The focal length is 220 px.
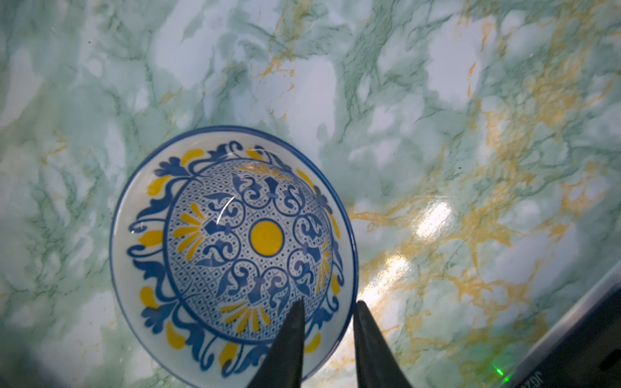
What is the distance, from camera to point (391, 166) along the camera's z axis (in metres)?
0.143

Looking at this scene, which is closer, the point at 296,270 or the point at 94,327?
the point at 296,270

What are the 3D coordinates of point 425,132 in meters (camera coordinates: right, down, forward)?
(0.066, -0.034, 0.140)

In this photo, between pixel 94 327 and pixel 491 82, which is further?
pixel 94 327

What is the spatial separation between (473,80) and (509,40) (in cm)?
2.9

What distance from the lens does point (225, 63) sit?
5.89 inches

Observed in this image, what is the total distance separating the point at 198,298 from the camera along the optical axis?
0.120 meters

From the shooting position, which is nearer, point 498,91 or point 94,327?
point 498,91

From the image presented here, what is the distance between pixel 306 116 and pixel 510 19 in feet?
0.441

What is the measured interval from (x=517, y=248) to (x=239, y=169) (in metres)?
0.178

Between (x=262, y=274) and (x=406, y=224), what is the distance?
0.097m

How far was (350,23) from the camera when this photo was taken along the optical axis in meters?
0.140

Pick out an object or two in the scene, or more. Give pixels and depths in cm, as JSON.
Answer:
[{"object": "blue-yellow bowl", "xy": [235, 254], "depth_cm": 13.2}, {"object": "marbled table", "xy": [470, 101], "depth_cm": 13.6}]

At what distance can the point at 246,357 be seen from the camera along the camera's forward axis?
11.3 centimetres

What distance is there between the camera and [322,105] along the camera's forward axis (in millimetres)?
145

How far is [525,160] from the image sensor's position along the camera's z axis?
13.5 cm

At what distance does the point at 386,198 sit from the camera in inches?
5.69

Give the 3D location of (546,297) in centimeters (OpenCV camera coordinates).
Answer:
(14.3, 6.5, 13.8)
